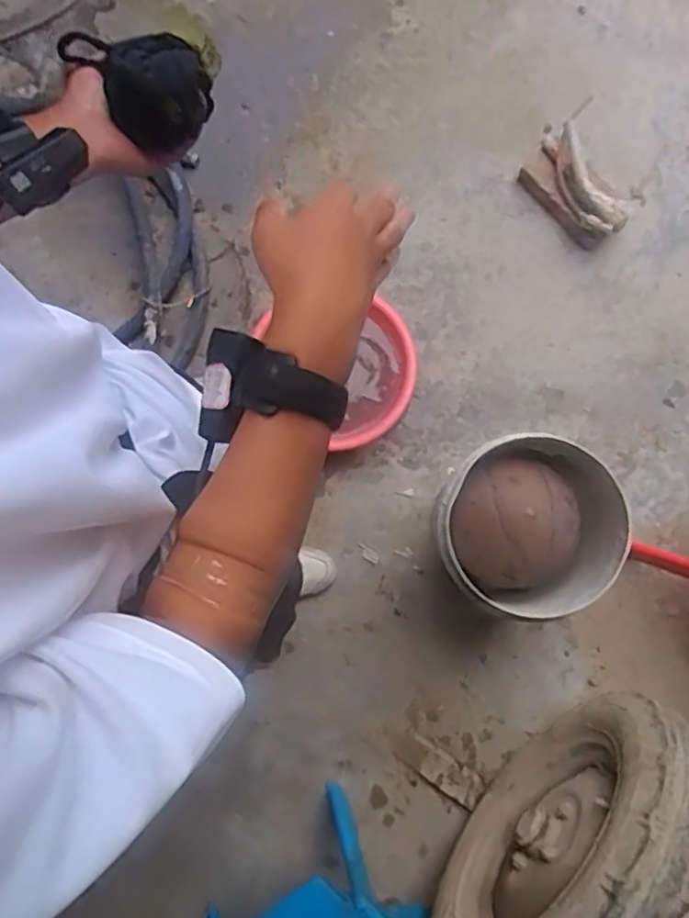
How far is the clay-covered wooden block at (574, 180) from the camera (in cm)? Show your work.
Opposite edges: (544, 130), (612, 235)
Physical size ≈ 26.9 cm
Apparent size = √((612 − 544)² + (235 − 130)²) = 125 px
Focal length ≈ 670 px
Depth = focal length × physical size ÷ apparent size = 670 × 26.9 ÷ 125 = 144.2 cm
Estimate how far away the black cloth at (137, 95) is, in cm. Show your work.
Opposite edges: (60, 59), (203, 60)
Physical size ≈ 12.0 cm
Apparent size = √((203 − 60)² + (60 − 59)²) = 143 px
Depth = focal length × physical size ÷ apparent size = 670 × 12.0 ÷ 143 = 56.2 cm
